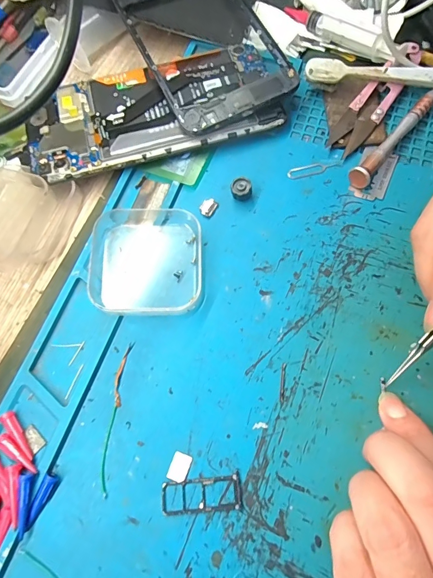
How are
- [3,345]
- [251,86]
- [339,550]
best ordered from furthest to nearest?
[251,86], [3,345], [339,550]

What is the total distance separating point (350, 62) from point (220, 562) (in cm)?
33.3

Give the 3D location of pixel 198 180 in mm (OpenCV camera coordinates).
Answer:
(-12, -72, 240)

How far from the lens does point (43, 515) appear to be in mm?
180

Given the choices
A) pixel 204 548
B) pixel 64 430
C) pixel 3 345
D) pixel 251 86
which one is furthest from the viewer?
pixel 251 86

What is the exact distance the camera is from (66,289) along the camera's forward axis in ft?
0.71

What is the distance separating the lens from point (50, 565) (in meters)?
0.17

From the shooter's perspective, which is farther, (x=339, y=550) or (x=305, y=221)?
(x=305, y=221)

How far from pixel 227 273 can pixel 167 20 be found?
0.21 metres

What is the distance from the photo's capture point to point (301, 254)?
0.22m

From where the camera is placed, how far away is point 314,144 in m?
0.24

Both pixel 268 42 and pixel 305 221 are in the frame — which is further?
pixel 268 42

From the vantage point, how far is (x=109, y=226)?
0.23 meters

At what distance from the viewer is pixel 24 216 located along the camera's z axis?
248 millimetres

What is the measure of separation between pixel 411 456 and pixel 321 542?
0.216 ft

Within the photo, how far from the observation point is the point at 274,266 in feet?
0.71

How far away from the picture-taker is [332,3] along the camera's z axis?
269 millimetres

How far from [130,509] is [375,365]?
144mm

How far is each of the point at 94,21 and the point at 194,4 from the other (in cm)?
7.8

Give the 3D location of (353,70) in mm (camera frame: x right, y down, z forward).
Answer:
(92, -146, 238)

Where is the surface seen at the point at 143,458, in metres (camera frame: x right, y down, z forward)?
(-0.037, 0.087, 0.185)

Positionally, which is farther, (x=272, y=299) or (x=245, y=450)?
(x=272, y=299)
